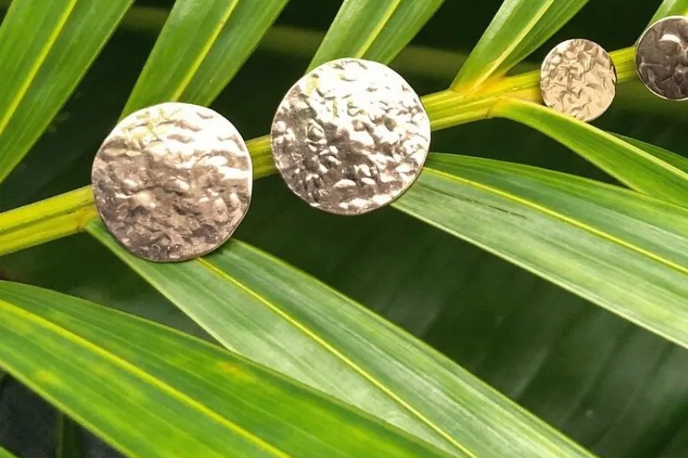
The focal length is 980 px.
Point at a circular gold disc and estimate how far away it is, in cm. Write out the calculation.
Pixel: (351, 137)
Opposite edges: (282, 174), (418, 97)
Apparent size = sqrt((418 - 282)**2 + (174 - 97)**2) = 156 px
Actual size ~ 1.9 cm
Depth = focal length * actual size / apparent size = 980 * 1.9 / 156 = 11.9 cm
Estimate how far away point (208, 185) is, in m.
0.111
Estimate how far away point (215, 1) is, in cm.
10.9
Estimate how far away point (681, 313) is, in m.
0.095
